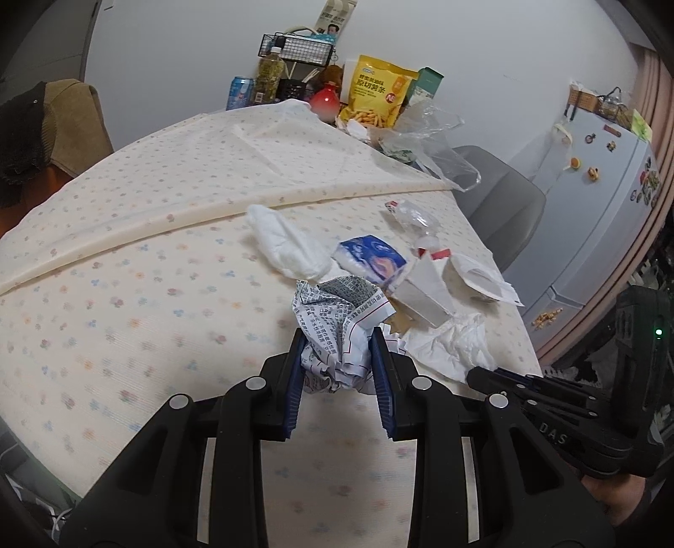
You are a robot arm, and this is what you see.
What distance is the spot at (334, 379) from the camera at (cm)? Return JSON.
=> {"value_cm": 10.7}
In this image, is the crumpled printed paper ball seen at (337, 325) over 5 centimetres away from the camera? Return JSON.
=> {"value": true}
please estimate depth for the spot at (138, 234)
Measure in cm. Return JSON.
=> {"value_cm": 18.4}
For the log: distance between the crumpled printed paper ball seen at (337, 325) and the spot at (314, 382) (cm)? Return JSON.
=> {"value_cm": 2.9}
Please estimate how far the spot at (516, 110) lies from the spot at (138, 234). Measure in cm. Return JSON.
=> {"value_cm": 141.3}
